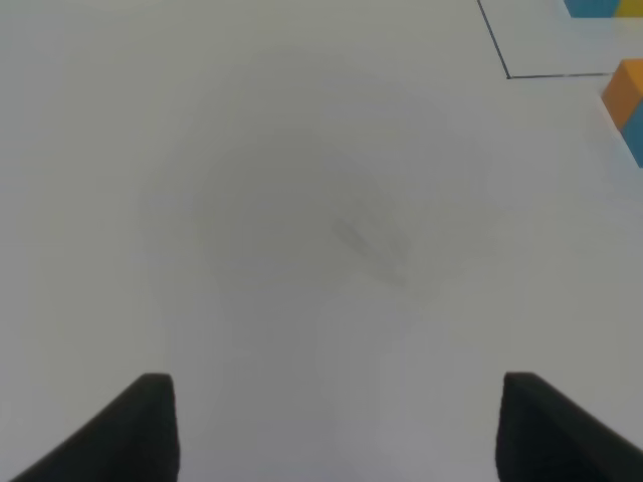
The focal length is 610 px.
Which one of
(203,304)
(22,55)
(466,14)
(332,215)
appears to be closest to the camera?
(203,304)

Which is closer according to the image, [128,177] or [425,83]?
[128,177]

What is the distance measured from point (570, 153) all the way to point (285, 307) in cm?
25.7

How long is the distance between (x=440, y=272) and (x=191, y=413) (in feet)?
0.600

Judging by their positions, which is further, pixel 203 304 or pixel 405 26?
pixel 405 26

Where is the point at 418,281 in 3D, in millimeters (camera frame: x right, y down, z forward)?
(65, 29, 408)

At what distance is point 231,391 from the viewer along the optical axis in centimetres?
36.2

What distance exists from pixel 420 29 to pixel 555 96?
136mm

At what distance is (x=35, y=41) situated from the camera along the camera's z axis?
1.780 feet

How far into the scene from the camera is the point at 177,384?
1.192 ft

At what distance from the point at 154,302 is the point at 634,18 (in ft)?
1.679

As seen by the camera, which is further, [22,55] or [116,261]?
[22,55]

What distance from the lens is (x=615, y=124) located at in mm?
503

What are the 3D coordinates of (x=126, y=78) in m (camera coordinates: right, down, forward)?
(-0.163, -0.134, 0.517)

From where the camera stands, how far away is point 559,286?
40.7cm

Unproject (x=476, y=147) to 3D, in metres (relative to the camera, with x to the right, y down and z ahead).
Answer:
(0.122, -0.071, 0.479)

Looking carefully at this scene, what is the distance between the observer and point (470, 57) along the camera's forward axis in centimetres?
54.1

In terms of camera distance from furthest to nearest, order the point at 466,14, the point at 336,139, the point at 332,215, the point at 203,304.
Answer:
the point at 466,14 → the point at 336,139 → the point at 332,215 → the point at 203,304

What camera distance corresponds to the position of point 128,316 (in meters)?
0.389

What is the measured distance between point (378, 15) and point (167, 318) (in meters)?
0.351

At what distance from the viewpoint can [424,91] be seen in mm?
514

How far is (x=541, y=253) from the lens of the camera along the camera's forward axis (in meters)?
0.423

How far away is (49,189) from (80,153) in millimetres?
38
